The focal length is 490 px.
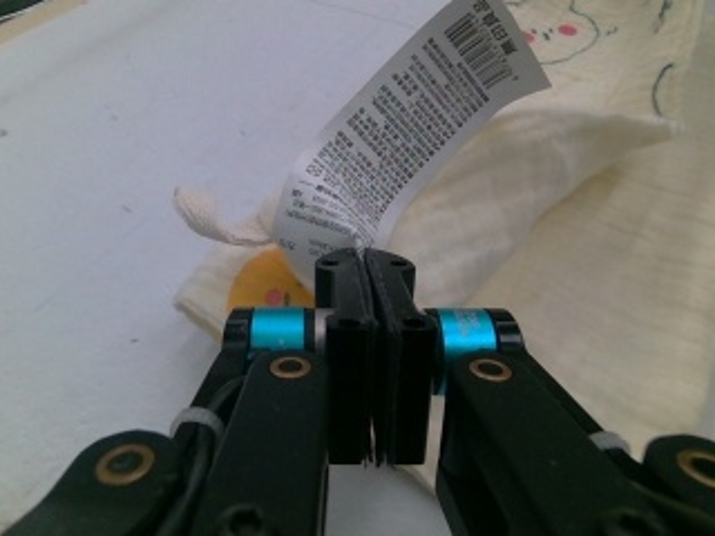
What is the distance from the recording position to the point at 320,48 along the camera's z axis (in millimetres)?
274

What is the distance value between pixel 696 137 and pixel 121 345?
9.74 inches

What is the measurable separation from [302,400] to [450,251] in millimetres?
115

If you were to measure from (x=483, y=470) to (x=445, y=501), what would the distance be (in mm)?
17

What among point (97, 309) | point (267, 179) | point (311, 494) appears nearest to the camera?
point (311, 494)

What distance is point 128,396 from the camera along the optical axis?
0.479 feet

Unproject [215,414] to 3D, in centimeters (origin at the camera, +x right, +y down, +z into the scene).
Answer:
(-2.1, 2.1, 6.9)

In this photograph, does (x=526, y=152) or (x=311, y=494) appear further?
(x=526, y=152)

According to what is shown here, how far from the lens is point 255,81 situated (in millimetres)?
255

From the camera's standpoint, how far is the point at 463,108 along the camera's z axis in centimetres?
15.1

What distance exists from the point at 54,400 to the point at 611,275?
0.190 meters

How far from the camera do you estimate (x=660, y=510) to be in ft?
0.183

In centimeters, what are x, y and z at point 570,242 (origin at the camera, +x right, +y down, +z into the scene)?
(7.8, -0.9, 18.5)

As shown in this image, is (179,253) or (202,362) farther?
(179,253)

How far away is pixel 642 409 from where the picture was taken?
14.6 centimetres

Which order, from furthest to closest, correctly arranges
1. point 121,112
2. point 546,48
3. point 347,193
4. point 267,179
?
1. point 546,48
2. point 121,112
3. point 267,179
4. point 347,193

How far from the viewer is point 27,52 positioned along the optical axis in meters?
0.283

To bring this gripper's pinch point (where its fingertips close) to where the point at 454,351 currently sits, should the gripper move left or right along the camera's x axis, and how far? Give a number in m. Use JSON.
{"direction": "right", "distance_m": 0.017}

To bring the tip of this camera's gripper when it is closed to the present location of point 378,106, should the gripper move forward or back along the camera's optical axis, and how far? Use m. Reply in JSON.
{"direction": "forward", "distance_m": 0.030}

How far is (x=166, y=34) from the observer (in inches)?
11.44

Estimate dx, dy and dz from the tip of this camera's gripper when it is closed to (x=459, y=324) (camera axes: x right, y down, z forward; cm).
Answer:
(1.9, 0.3, -2.7)

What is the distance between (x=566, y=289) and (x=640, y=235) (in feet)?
0.133

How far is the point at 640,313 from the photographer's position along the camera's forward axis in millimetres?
166

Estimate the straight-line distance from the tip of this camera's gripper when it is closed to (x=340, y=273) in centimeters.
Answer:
1.5

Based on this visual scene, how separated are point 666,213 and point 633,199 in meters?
0.012

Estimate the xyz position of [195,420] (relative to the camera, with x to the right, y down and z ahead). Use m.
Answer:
(-0.023, 0.022, 0.067)

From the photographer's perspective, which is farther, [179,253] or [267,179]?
[267,179]
